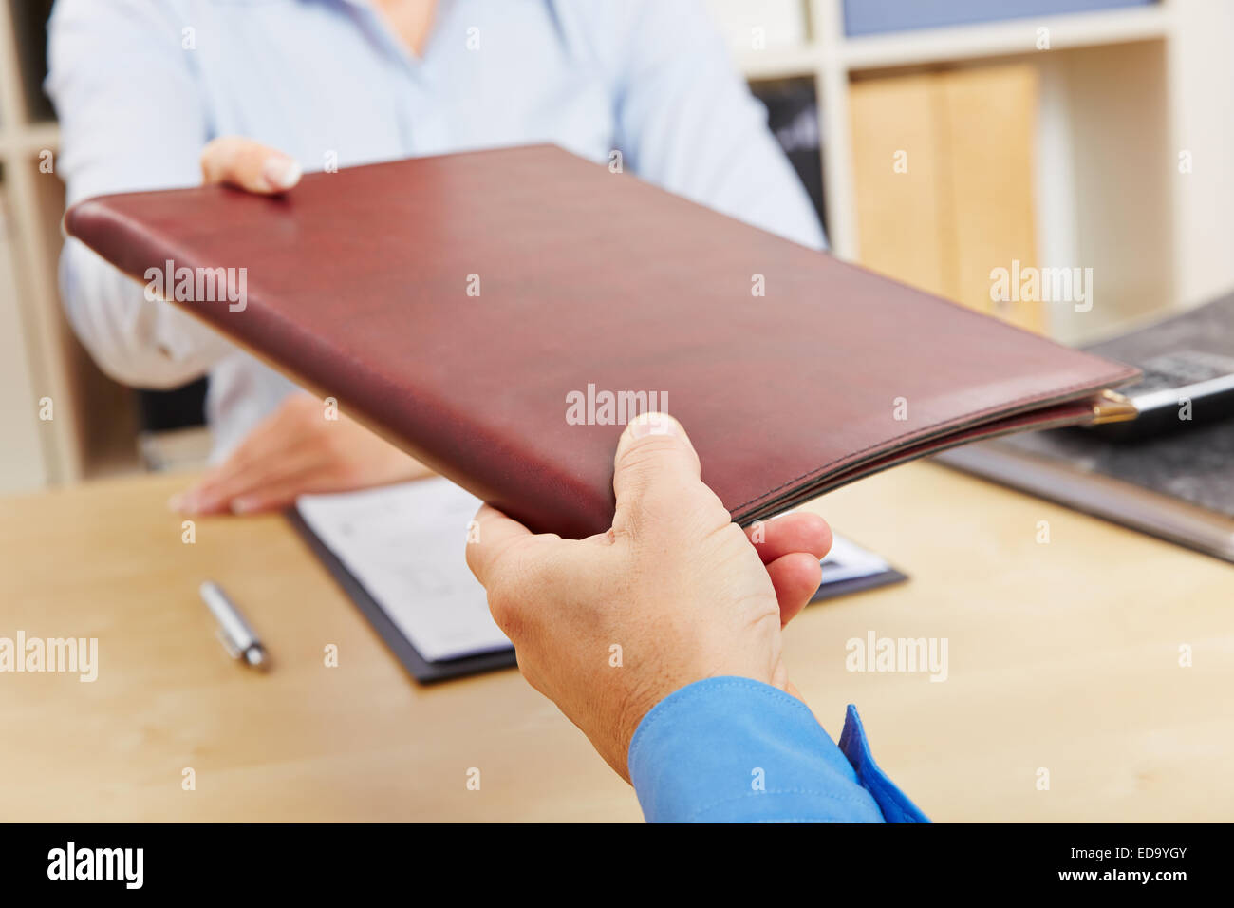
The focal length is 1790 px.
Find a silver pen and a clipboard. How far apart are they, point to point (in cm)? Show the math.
Silver pen: at (233, 628), depth ≈ 81.3 cm
Clipboard: at (501, 655), depth ≈ 78.0 cm
Gap in the image plane ≈ 12.4 cm
Depth gap = 81.3 − 78.0 = 3.3 cm
Straight-line distance = √(gap in the image plane² + depth gap²) = √(12.4² + 3.3²) = 12.8 cm
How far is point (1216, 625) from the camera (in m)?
0.747
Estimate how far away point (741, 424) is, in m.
0.655
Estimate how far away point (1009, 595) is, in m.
0.799
